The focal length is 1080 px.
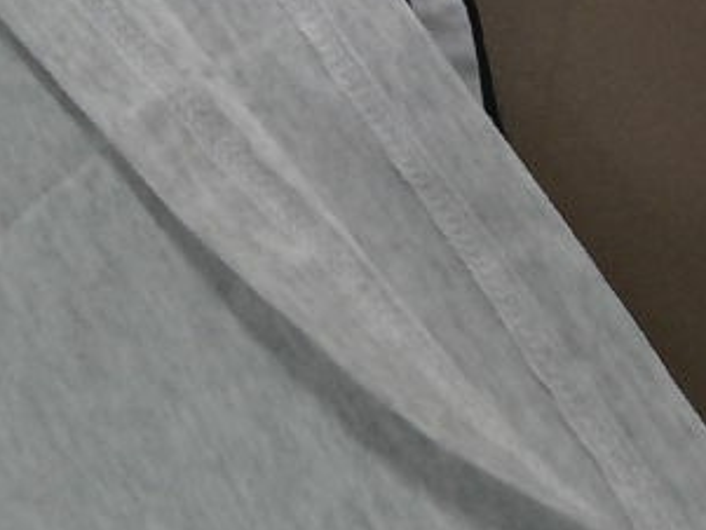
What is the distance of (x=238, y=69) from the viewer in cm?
22.0

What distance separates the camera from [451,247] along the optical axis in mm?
217

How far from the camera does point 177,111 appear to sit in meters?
0.222

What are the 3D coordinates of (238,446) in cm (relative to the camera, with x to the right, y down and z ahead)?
(-2.3, 3.6, 22.2)

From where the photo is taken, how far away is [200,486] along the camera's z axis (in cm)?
22.3

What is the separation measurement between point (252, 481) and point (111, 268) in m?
0.052

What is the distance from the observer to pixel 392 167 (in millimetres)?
217

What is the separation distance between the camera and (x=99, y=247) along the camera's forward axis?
8.83 inches

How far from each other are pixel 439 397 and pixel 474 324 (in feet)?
0.052

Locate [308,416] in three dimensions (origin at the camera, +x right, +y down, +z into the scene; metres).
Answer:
(-0.009, 0.030, 0.220)

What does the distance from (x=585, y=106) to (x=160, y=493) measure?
115mm

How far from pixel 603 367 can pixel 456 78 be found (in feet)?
0.209

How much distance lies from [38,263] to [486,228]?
0.092 m

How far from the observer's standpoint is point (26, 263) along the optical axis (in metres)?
0.226

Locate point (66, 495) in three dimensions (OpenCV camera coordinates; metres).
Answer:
(-0.058, 0.046, 0.226)

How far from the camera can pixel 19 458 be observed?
22.7 cm

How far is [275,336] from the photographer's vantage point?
0.723 ft
